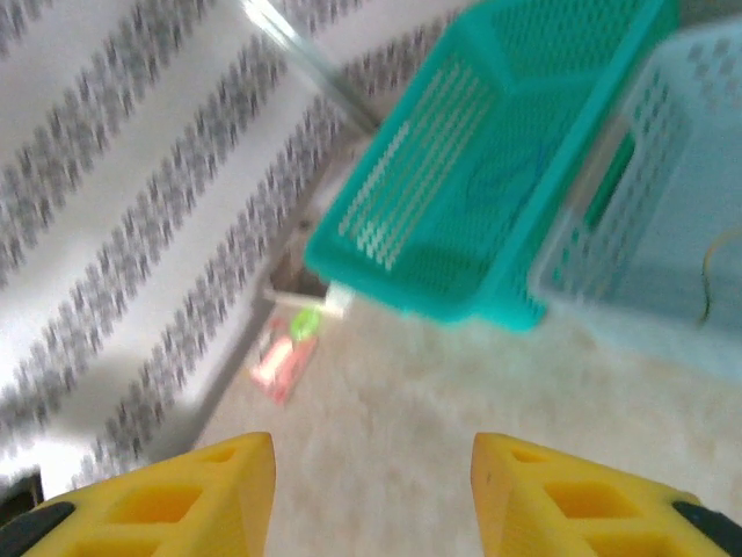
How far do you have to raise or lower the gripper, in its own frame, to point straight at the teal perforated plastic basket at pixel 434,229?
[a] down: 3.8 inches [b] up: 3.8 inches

[a]

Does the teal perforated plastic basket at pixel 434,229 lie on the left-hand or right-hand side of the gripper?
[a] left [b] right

[b]

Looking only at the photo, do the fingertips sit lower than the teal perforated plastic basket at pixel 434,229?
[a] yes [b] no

[a]

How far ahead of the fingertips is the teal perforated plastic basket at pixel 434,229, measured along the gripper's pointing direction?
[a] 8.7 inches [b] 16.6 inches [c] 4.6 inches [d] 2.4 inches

[b]

